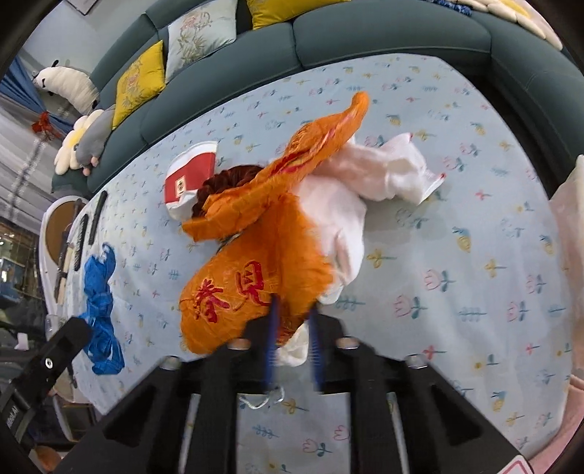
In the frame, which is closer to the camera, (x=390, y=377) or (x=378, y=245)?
(x=390, y=377)

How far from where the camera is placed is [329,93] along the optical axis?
0.241 metres

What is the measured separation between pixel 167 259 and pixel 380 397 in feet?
0.885

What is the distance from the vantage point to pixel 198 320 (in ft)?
0.452

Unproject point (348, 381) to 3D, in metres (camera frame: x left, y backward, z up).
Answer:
(-0.019, -0.067, -0.047)

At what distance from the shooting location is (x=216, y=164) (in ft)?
0.888

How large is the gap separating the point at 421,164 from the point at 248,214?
0.451ft

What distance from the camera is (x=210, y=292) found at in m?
0.143

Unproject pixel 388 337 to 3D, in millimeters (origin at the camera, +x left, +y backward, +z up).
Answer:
(-66, -139, -64)

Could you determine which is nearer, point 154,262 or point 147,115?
point 154,262

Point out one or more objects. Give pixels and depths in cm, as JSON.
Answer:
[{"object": "crumpled white cloth", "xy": [369, 182], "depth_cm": 15.0}, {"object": "orange bag", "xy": [263, 255], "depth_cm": 14.7}]

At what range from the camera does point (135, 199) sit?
33.9 centimetres

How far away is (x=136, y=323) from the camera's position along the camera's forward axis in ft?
0.786

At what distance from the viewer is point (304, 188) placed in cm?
16.7

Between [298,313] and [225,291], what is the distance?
0.183 feet

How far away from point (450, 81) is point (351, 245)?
274 millimetres

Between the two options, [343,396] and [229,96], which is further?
[229,96]

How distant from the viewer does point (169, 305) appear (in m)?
0.225
